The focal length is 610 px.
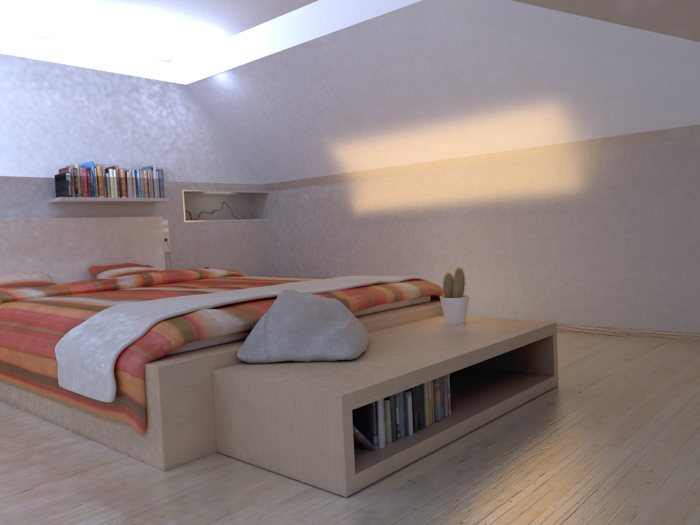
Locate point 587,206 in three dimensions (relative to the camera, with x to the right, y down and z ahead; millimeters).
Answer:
(1613, -378, 4117)

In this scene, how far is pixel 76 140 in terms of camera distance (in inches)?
191

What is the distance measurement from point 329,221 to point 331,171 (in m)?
0.49

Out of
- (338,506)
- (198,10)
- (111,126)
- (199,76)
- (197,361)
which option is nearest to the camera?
(338,506)

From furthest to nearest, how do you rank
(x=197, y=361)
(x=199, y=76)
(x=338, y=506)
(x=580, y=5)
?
(x=199, y=76), (x=580, y=5), (x=197, y=361), (x=338, y=506)

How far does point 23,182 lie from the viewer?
4.55 m

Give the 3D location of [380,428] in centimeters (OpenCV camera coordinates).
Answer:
(10, 55, 201)

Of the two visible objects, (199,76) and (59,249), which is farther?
(199,76)

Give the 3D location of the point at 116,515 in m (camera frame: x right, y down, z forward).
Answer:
(-0.67, 0.73, 1.74)

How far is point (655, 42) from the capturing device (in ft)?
10.9

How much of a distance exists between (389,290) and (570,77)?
1822 millimetres

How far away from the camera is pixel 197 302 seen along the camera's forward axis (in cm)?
254

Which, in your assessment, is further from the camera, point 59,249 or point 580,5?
point 59,249

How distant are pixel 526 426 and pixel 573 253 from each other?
7.13 ft

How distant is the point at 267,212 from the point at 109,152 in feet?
5.81

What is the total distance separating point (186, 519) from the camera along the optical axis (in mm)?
1695

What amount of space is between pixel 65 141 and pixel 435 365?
3.91 meters

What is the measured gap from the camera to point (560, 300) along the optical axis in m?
4.29

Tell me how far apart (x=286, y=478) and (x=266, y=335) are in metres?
0.56

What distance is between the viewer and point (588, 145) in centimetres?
405

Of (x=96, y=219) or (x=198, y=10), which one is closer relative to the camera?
(x=198, y=10)

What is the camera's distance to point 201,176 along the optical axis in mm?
5713

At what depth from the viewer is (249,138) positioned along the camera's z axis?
5.76 metres
